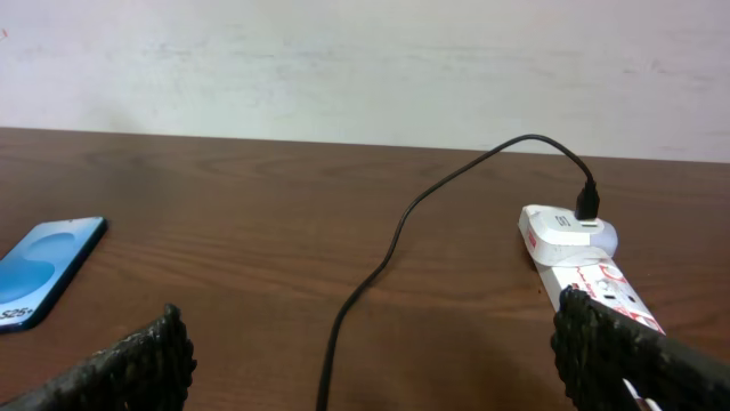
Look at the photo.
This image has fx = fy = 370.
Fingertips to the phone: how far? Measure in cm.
~40.8cm.
